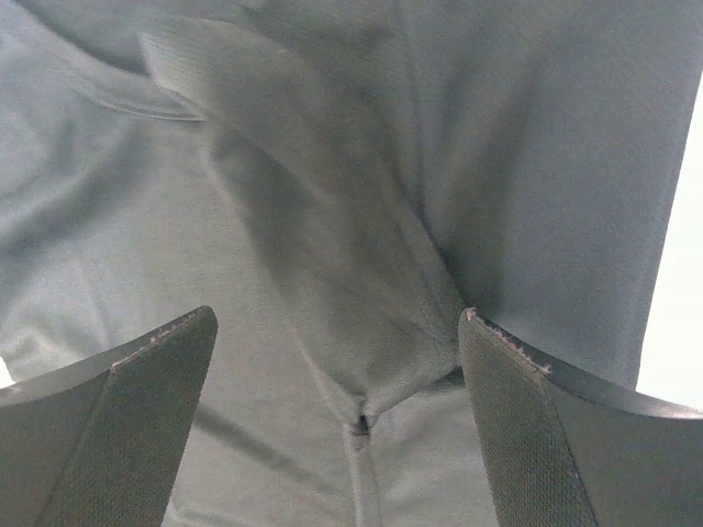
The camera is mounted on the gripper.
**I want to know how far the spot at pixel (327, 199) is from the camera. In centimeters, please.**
Roughly 15.6 centimetres from the viewpoint.

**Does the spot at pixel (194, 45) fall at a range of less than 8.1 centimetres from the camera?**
No

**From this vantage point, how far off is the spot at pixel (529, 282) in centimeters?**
Roughly 14.3 centimetres.

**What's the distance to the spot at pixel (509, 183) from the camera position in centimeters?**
13.5 centimetres.

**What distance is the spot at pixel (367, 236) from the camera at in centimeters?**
15.6 centimetres or so.

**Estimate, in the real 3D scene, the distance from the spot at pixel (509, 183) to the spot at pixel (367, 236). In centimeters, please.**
Straight line: 5.1 centimetres.

